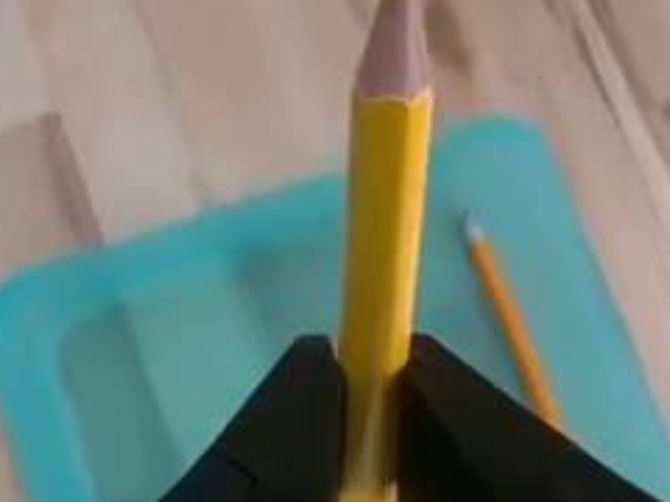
Find the depth of the spot at pixel (174, 132). Reply in plain English. -> The camera is 35.4 centimetres from the spot at pixel (174, 132).
Let me know the depth of the teal tray located at (90, 347). Reply in plain English. -> Roughly 33.2 centimetres.
Depth reading at the spot at pixel (498, 79)? Reply in plain English. -> About 37.8 centimetres from the camera.
Distance from camera to the yellow pencil located at (381, 168): does it exceed 4 centimetres? Yes or no? -> Yes
distance camera the spot at pixel (280, 391)
Reply in plain English. -> 8.8 centimetres, roughly.
For this image, determine the depth of the spot at pixel (51, 405). Reply in plain English. -> Its depth is about 32.6 centimetres.
What's the depth to the spot at pixel (171, 327)? Reply in plain English. -> That's 33.8 centimetres.
What is the depth value of the spot at pixel (266, 419)? Reply in plain English. -> Its depth is about 8.1 centimetres.
